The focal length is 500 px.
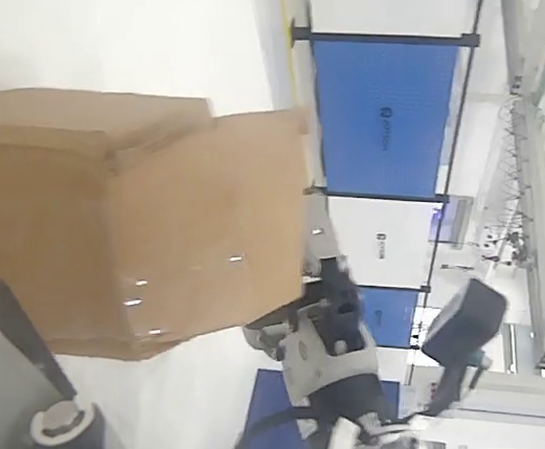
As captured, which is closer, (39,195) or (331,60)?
(39,195)

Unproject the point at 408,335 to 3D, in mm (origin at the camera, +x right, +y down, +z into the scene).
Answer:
(1541, 1255, 5506)

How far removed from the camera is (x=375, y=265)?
4.909 metres

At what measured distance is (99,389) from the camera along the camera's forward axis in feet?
0.968

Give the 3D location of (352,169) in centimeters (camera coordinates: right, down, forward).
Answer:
(64.8, -45.1, 412.0)

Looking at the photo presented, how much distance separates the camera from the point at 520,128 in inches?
238.83

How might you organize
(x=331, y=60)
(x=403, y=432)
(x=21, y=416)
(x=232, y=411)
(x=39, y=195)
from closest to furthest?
(x=21, y=416)
(x=39, y=195)
(x=403, y=432)
(x=232, y=411)
(x=331, y=60)

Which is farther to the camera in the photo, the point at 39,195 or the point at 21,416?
the point at 39,195

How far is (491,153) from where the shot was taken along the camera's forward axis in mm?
6290

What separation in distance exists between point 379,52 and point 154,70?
10.595 ft

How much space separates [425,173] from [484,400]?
12.363 feet

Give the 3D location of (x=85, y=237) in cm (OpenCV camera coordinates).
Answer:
(-5.4, 0.4, 15.4)

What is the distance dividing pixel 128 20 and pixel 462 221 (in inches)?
279.21

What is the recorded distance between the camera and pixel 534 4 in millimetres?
5551

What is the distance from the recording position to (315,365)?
285 millimetres

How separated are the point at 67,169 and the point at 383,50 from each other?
3423mm

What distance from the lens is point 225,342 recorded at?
1.679 ft

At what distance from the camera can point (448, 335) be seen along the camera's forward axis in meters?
0.316

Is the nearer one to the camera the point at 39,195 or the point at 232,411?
the point at 39,195

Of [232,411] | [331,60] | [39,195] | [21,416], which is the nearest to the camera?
[21,416]

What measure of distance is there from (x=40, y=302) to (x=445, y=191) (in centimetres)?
421.4

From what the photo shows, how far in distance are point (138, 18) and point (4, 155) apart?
0.660ft

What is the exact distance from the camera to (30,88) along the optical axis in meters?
0.223
